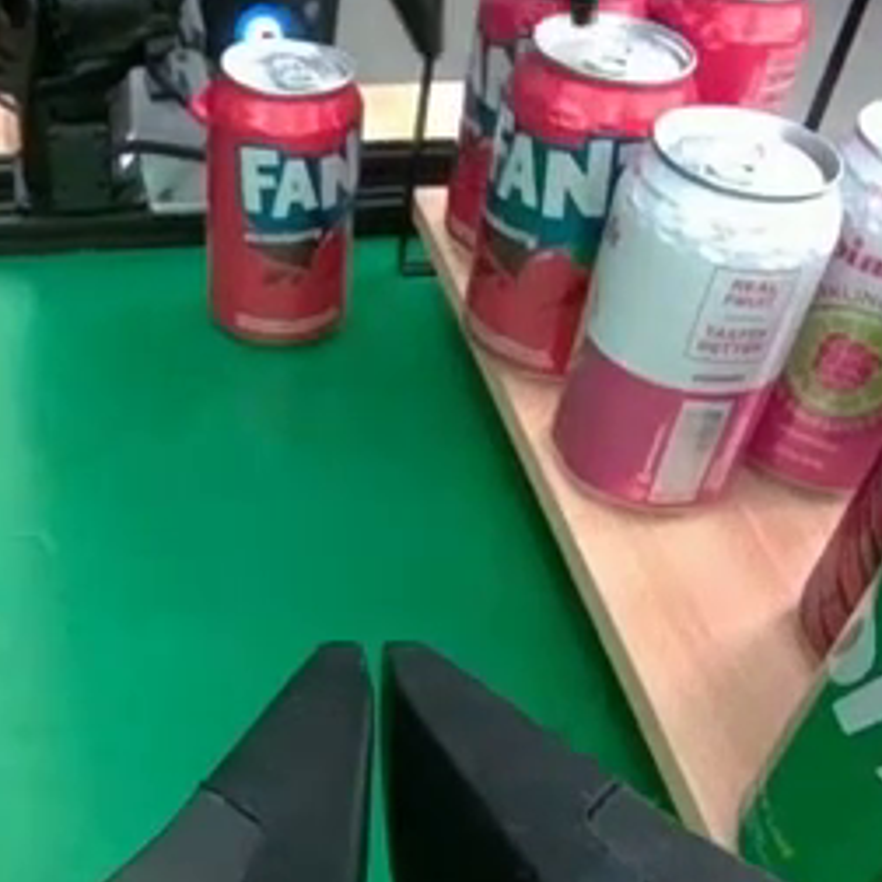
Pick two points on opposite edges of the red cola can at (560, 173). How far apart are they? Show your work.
Actual size ≈ 12.5 cm
Opposite edges: (482, 340), (635, 17)
Size in pixels = √((635 - 482)² + (340 - 17)²) = 357 px
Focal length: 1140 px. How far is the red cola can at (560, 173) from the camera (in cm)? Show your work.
Distance from the camera = focal length × actual size / size in pixels = 1140 × 12.5 / 357 = 39.9 cm
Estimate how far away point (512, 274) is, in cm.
42.0
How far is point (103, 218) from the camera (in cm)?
56.7
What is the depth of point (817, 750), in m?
0.254
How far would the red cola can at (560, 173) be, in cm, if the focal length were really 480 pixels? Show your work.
Distance from the camera = focal length × actual size / size in pixels = 480 × 12.5 / 357 = 16.8 cm
